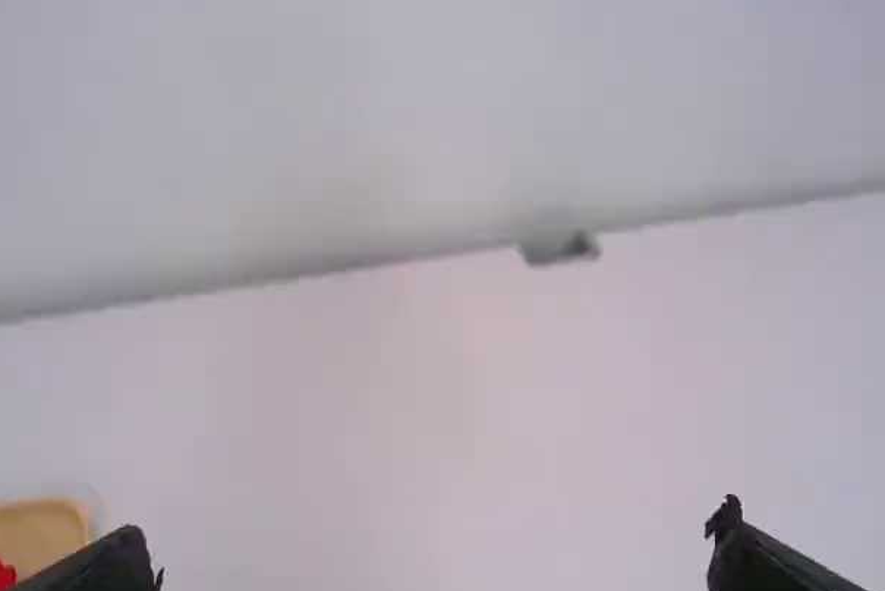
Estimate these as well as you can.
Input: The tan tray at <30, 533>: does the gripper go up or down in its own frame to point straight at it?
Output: Down.
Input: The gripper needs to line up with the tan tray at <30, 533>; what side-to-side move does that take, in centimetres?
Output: 22 cm left.
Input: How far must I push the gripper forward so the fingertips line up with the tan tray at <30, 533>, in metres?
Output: Approximately 0.17 m.
